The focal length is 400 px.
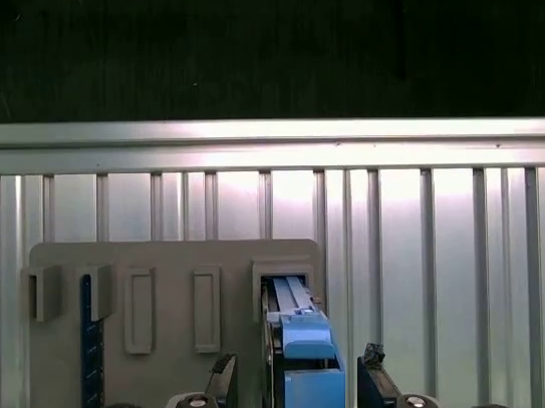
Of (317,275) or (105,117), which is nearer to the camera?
(317,275)

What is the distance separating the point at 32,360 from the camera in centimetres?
27.8

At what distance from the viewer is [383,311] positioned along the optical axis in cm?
29.0

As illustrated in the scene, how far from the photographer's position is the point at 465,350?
29.1cm

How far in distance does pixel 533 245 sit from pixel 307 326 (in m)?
0.24

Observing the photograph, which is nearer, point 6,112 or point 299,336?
point 299,336

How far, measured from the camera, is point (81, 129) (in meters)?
0.29

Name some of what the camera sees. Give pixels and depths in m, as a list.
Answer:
- disk (303,342): 0.128 m

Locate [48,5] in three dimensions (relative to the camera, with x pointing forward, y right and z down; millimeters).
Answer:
(1079, -616, -547)

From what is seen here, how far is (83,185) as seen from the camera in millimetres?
287

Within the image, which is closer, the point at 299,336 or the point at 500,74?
the point at 299,336

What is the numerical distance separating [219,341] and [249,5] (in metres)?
1.05

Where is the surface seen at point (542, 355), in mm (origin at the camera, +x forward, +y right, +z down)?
(291, 200, 112)

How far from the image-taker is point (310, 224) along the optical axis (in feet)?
0.95

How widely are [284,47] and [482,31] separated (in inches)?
21.93

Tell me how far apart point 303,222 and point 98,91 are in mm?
983

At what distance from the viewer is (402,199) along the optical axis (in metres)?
0.29

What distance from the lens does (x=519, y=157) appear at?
11.54 inches
